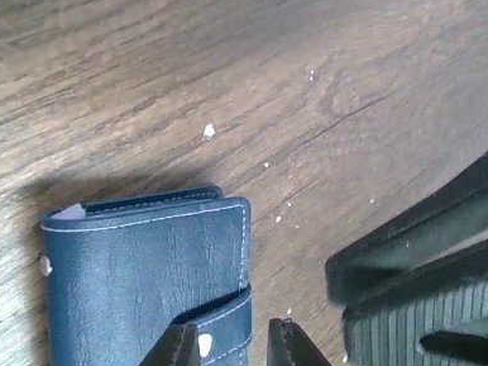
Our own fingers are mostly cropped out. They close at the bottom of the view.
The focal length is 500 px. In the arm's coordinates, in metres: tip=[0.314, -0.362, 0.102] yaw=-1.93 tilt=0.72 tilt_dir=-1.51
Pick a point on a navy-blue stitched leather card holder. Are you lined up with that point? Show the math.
Navy-blue stitched leather card holder: pixel (138, 265)
Going straight down, the gripper lands at: (84, 255)
Error right in the picture: about 0.019 m
Error up in the picture: about -0.008 m
Picture right, in the arm's axes = (cos(yaw), sin(yaw)) = (cos(-1.93), sin(-1.93)) = (-0.352, -0.936)
Picture up, in the arm's axes = (-sin(yaw), cos(yaw)) = (0.936, -0.352)
Move = error right * picture right + error up * picture up = 0.019 * (-0.352, -0.936) + (-0.008) * (0.936, -0.352) = (-0.014, -0.015) m
New position = tip + move = (0.314, -0.362) + (-0.014, -0.015) = (0.300, -0.377) m
Distance to move = sqrt((-0.014)^2 + (-0.015)^2) = 0.021 m
Lined up (within 0.02 m)? 0.021 >= 0.02, so no
